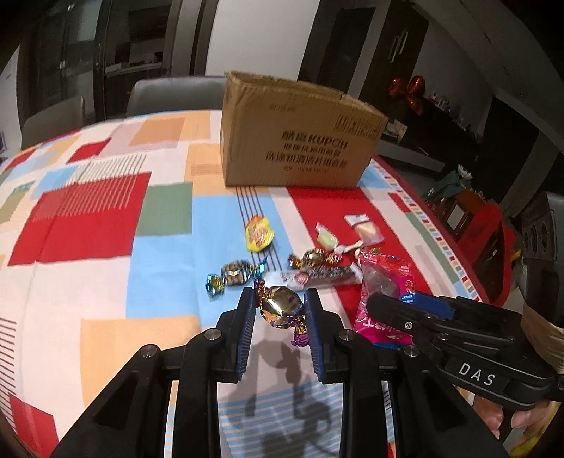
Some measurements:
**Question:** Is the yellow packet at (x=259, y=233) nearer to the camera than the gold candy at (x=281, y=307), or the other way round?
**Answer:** gold candy

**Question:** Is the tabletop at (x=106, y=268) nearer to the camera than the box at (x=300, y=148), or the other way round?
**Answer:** tabletop

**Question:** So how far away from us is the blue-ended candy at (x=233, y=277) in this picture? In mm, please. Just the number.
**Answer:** 194

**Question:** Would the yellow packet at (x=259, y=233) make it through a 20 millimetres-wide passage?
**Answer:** no

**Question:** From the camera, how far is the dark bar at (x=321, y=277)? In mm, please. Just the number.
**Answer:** 212

